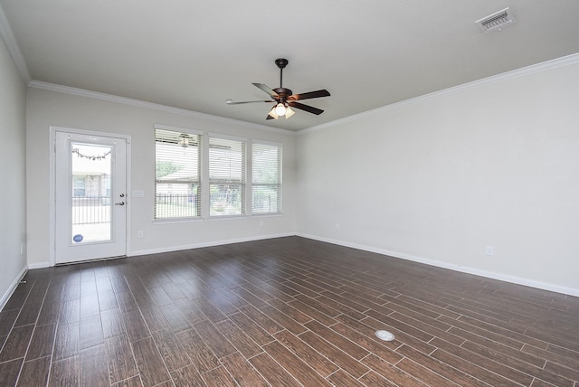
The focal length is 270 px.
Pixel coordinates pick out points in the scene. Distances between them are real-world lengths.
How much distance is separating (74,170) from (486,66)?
20.2 feet

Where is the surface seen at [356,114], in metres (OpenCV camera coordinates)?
(1.39, -1.63, 5.59)

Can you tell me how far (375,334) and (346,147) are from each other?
14.0ft

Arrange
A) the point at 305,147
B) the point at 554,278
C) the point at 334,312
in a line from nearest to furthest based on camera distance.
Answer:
the point at 334,312 → the point at 554,278 → the point at 305,147

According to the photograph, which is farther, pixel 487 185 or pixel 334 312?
pixel 487 185

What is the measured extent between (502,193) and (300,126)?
421 cm

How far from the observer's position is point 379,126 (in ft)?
17.3

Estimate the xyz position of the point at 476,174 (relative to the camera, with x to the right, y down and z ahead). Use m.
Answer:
(2.74, -0.29, 3.98)

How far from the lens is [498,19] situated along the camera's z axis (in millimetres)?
2514

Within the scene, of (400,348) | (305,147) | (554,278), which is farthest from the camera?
(305,147)

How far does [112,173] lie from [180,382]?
4.06 m

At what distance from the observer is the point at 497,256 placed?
149 inches

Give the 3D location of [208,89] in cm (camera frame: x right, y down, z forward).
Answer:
(-127, -164, 426)

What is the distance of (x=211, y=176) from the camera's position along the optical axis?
19.1 feet

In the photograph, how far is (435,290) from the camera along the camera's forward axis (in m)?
3.33

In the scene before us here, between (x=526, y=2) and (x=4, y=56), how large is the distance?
5046mm

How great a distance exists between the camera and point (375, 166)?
17.5ft

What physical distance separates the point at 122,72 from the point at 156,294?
9.68 ft

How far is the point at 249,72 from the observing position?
364 centimetres

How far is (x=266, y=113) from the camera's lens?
552cm

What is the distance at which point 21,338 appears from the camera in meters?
2.19

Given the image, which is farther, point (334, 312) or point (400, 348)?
point (334, 312)

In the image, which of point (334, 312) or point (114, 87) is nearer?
point (334, 312)
